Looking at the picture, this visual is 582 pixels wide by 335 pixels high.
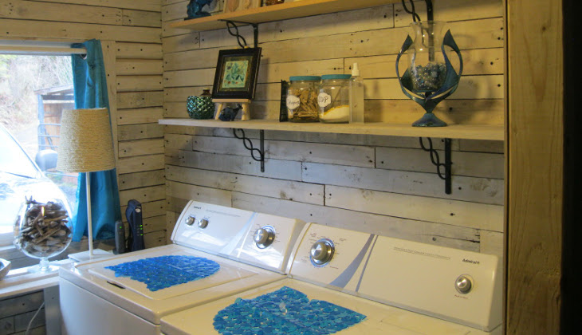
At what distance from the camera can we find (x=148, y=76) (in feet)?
9.32

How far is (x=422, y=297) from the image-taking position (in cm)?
147

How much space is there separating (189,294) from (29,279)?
0.92 metres

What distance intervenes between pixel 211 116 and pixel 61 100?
0.85m

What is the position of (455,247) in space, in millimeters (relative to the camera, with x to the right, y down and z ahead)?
(541, 263, 1787)

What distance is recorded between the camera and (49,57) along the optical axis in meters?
2.63

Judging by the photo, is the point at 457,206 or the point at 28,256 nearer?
the point at 457,206

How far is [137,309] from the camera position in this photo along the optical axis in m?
1.62

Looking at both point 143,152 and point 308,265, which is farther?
point 143,152

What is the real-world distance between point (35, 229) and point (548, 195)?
211 centimetres

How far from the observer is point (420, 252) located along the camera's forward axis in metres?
1.54

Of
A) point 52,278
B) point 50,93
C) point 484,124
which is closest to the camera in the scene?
point 484,124

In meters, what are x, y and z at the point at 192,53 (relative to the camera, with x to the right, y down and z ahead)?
(-0.49, -0.57, 2.72)

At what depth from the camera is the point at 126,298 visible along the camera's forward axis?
5.47 feet

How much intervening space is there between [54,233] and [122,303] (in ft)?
2.73

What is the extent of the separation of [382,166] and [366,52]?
1.36 ft

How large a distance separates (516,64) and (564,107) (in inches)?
3.7

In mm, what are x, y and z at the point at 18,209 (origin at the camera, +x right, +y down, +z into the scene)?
(-1265, 194, 2527)

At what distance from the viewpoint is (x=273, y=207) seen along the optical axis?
2.39 meters

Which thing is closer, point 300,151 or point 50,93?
point 300,151

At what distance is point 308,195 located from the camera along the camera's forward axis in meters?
2.24

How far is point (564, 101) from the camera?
0.76 m

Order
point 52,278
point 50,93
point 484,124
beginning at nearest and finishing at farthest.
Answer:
point 484,124 < point 52,278 < point 50,93
